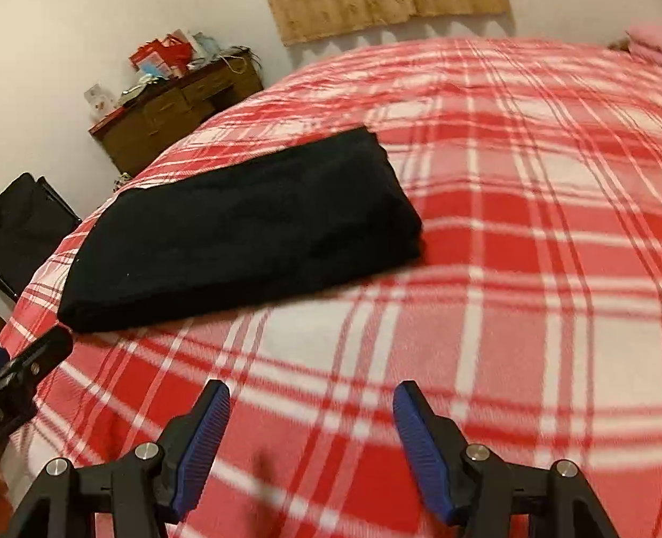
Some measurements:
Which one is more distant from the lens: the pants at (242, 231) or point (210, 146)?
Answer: point (210, 146)
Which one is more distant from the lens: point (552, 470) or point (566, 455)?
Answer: point (566, 455)
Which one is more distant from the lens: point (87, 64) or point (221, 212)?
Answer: point (87, 64)
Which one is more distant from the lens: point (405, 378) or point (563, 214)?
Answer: point (563, 214)
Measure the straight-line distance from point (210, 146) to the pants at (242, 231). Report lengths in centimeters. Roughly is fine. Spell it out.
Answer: thirty-four centimetres
